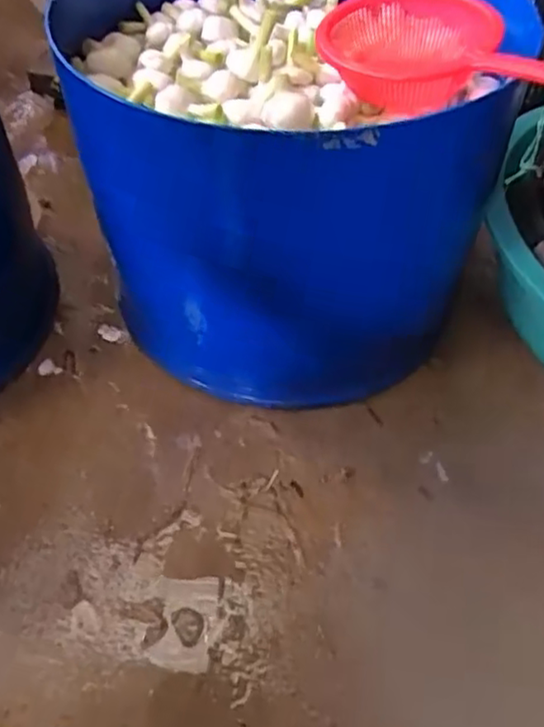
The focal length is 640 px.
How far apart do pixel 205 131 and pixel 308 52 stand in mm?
379

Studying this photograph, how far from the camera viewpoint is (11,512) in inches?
34.42

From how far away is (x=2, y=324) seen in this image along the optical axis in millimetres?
1014

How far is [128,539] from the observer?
83.5cm

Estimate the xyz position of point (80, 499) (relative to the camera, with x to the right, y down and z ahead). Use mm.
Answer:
(-252, 178, 870)

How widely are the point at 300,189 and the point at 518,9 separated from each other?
0.52 metres

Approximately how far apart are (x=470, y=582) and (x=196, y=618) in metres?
0.34

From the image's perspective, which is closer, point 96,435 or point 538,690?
point 538,690

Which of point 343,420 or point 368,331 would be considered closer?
point 368,331

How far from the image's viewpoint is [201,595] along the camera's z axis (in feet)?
2.58

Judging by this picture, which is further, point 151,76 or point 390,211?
point 151,76

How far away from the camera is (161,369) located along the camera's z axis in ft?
3.30

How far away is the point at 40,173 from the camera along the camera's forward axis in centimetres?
164.7

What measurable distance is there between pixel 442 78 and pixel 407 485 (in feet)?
1.74

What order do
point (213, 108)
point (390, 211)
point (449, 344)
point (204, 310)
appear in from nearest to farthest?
point (390, 211) → point (213, 108) → point (204, 310) → point (449, 344)

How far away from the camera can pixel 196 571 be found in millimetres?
806

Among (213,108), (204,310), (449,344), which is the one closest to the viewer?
(213,108)

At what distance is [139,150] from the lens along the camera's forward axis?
69.5 cm

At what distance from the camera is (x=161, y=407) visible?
3.241 feet

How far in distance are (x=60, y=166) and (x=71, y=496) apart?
103.0 centimetres

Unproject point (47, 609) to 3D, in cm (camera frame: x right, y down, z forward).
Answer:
(-26.3, 28.7, 78.4)

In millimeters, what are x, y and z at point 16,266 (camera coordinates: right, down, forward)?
(-398, -152, 1004)

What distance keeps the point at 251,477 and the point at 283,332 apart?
0.677ft
